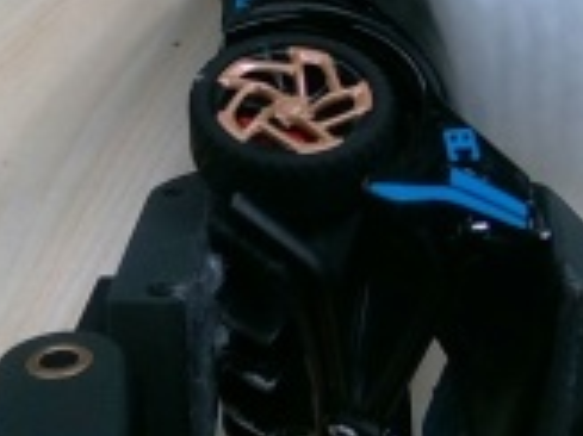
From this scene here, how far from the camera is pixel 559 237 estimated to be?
0.260 feet

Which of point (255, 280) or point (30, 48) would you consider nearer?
point (255, 280)

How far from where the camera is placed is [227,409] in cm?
9.2

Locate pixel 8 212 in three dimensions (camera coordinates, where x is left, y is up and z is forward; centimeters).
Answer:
(5.7, 0.1, 15.5)

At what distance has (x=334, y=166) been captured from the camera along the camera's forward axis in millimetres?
80

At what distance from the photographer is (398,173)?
0.082 metres

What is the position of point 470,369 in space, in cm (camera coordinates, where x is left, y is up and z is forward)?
(-1.9, -1.6, 8.5)

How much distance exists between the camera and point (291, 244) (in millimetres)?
81

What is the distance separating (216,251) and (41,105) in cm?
10.8

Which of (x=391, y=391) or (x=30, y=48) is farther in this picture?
(x=30, y=48)

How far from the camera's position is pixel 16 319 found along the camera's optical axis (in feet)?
0.460

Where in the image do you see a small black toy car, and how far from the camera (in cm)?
(334, 219), 8.3 cm

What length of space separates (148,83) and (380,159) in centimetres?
10.9

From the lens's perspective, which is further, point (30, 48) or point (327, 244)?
point (30, 48)

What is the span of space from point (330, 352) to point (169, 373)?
0.019 metres

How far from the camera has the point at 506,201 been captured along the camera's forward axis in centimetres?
8.1

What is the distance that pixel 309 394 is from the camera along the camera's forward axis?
0.288ft
